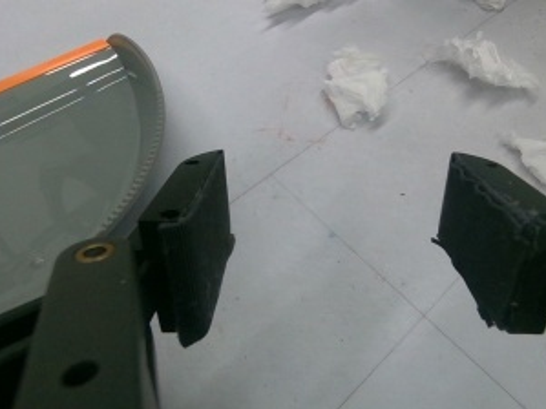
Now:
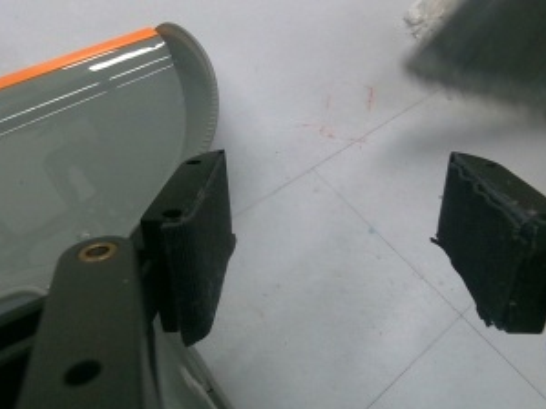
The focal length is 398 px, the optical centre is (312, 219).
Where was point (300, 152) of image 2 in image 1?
[258, 158]
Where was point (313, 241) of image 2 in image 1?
[272, 250]
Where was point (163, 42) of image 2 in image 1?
[115, 54]
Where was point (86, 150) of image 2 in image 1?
[39, 172]
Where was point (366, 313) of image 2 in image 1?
[327, 320]
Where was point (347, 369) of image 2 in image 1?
[308, 380]
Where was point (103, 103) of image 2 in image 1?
[55, 121]
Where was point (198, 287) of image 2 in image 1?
on the gripper
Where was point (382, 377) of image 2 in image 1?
[344, 385]
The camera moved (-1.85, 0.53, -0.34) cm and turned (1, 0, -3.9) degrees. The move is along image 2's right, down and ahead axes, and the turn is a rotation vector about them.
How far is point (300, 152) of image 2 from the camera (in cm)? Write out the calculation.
In image 1: (258, 158)
Lens distortion: small
With the camera's turn undone = (258, 158) rotated by (-1, 0, 3.9) degrees = (262, 162)
Parallax in x = 262 - 300 = -38 px
Pixels from centre = 262 - 312 = -50 px
Depth = (focal length * move right - pixels from centre * move ahead) / parallax = (398 * (-1.85) - (-50) * (-0.34)) / (-38) = (-736.3 - 17) / (-38) = -753.3 / (-38) = 19.8 cm
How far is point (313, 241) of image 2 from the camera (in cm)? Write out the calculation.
In image 1: (272, 250)
Lens distortion: small
With the camera's turn undone = (272, 250) rotated by (-1, 0, 3.9) degrees = (270, 254)
Parallax in x = 270 - 313 = -43 px
Pixels from centre = 270 - 312 = -42 px
Depth = (focal length * move right - pixels from centre * move ahead) / parallax = (398 * (-1.85) - (-42) * (-0.34)) / (-43) = (-736.3 - 14.28) / (-43) = -750.58 / (-43) = 17.5 cm
